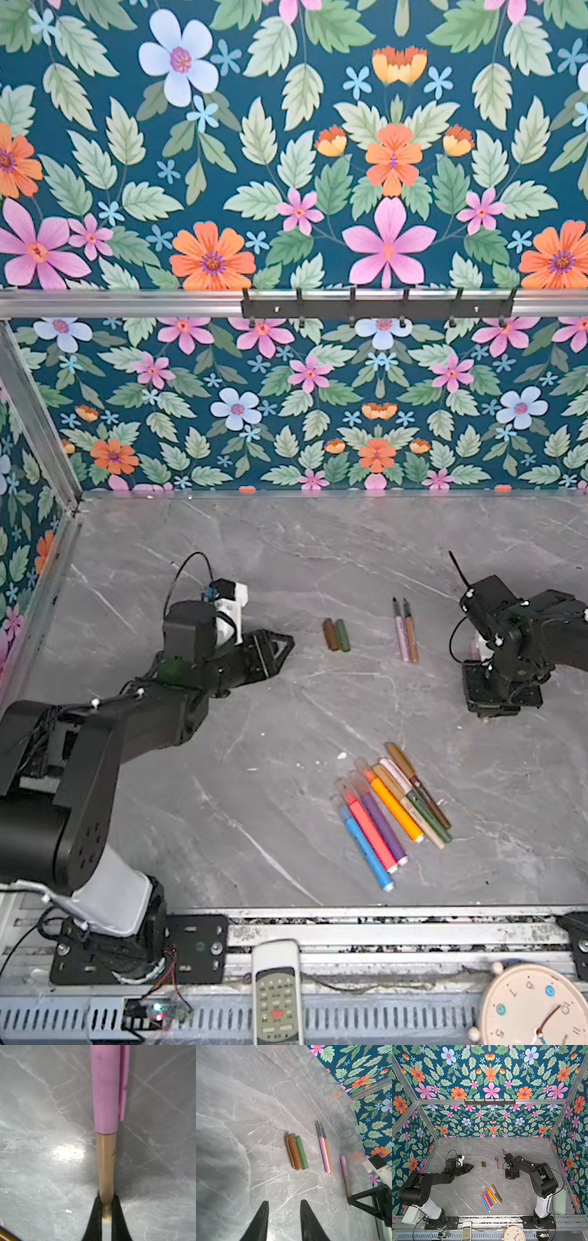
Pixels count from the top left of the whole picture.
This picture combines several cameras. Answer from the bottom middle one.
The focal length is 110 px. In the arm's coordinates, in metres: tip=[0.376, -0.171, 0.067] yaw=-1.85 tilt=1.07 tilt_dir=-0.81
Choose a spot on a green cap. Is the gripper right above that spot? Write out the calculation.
Green cap: at (301, 1152)
Spot straight below the gripper: (254, 1204)
Offset right in the image ≈ 0.075 m
Offset up in the image ≈ 0.072 m
Image right, in the arm's axes = (cos(yaw), sin(yaw)) = (cos(-1.85), sin(-1.85)) = (-0.276, -0.961)
Image up, in the arm's axes = (-sin(yaw), cos(yaw)) = (0.961, -0.276)
Move = offset right · image right + offset up · image up = 0.075 · (-0.276, -0.961) + 0.072 · (0.961, -0.276) = (0.048, -0.092) m
New position = tip + move = (0.376, -0.171) + (0.048, -0.092) = (0.424, -0.263) m
Length of the move = √(0.048² + (-0.092)²) = 0.104 m
Lined up (within 0.02 m)? 0.104 ≥ 0.02, so no
